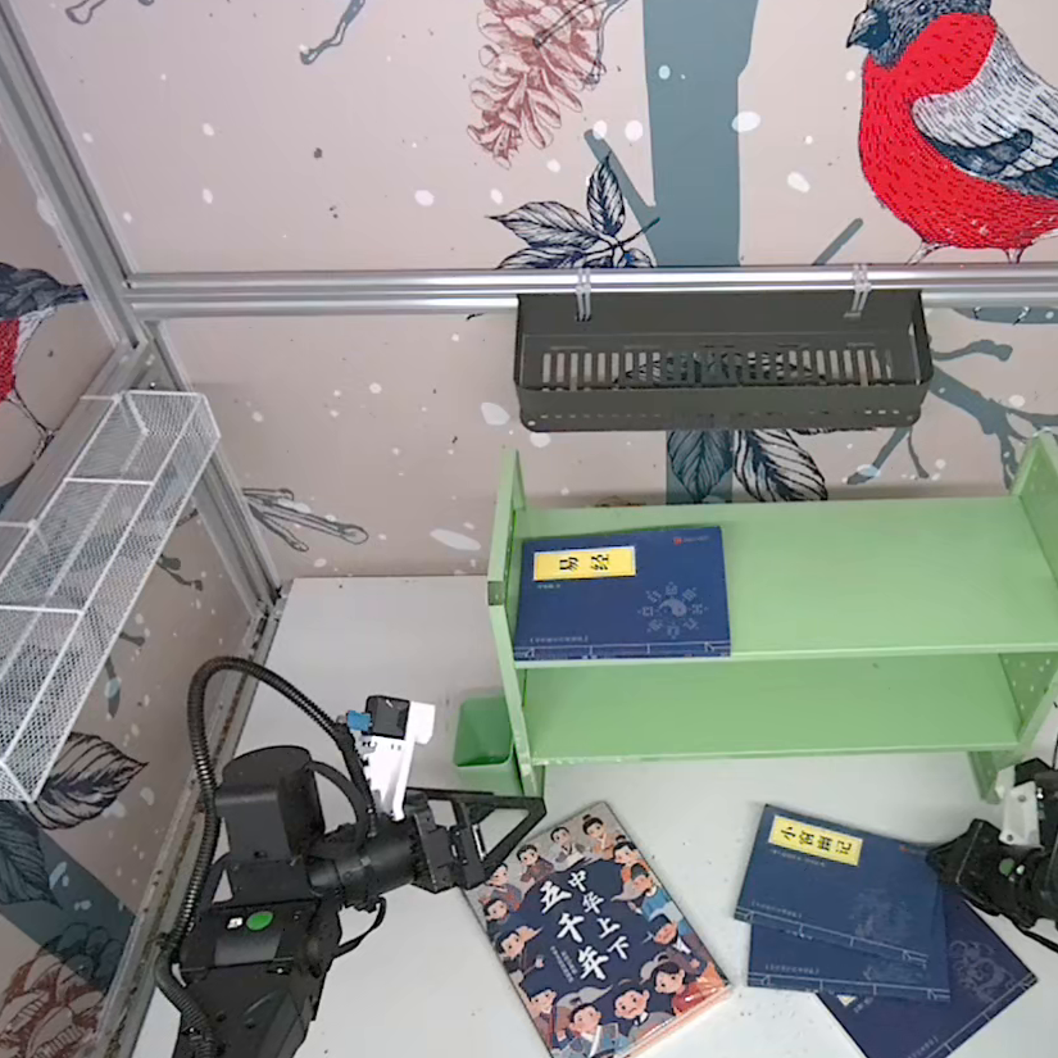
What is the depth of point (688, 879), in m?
0.958
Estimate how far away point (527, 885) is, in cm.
92.5
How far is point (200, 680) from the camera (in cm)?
61.5
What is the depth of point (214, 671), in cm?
63.2
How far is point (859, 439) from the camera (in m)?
1.113
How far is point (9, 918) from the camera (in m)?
0.803
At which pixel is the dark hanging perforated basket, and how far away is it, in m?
(634, 359), 1.077 m
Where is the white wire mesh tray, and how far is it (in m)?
(49, 638), 0.763 m
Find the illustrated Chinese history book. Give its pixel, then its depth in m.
(609, 968), 0.870 m
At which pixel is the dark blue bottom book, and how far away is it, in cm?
(904, 1038), 84.5 cm
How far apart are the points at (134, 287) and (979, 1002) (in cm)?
107.7
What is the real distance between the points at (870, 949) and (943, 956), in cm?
7.1
